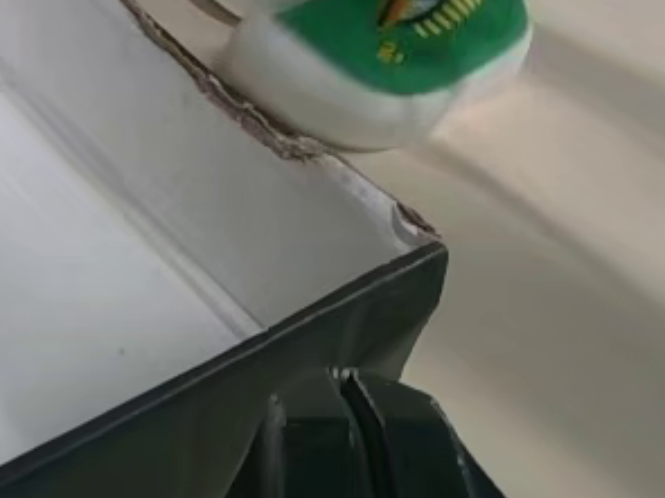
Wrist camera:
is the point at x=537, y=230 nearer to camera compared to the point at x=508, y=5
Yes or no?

yes

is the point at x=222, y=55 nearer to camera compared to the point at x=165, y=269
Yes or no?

no

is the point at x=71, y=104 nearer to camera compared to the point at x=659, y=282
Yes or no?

yes

